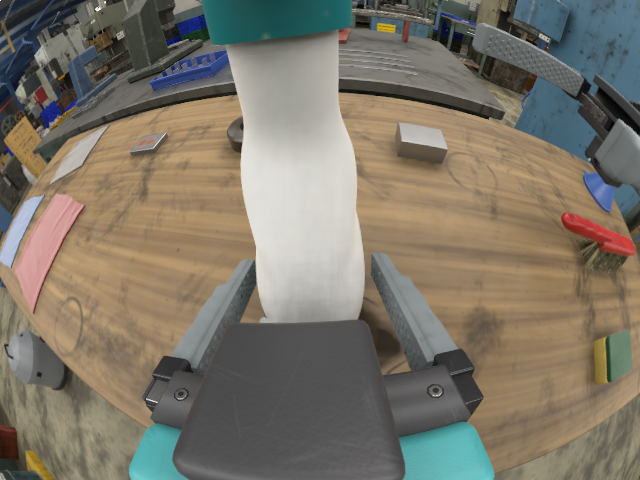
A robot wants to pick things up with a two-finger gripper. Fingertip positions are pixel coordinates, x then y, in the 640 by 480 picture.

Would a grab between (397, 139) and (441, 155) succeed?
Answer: No

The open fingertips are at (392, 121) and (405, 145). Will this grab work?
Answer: No

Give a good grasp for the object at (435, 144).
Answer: [[392, 132], [403, 158]]

